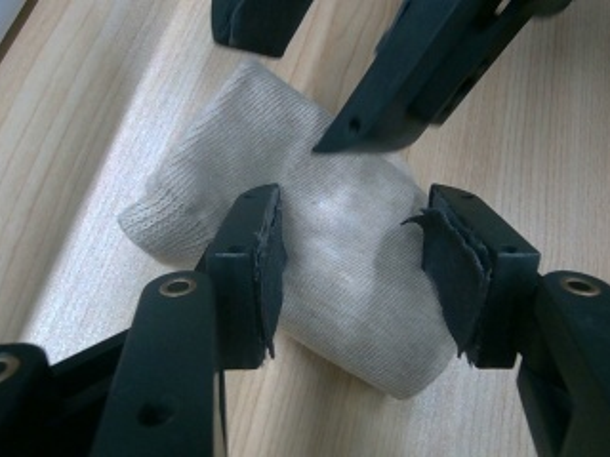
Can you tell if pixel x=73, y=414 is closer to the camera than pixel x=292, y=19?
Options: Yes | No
Yes

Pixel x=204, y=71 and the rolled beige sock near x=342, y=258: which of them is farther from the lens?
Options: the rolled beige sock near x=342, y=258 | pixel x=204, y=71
pixel x=204, y=71

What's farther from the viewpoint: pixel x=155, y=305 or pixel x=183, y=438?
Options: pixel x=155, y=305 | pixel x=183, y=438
pixel x=155, y=305

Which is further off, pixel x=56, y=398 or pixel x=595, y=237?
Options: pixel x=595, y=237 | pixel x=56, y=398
pixel x=595, y=237

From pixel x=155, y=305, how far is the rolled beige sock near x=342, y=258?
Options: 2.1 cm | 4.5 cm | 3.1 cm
4.5 cm

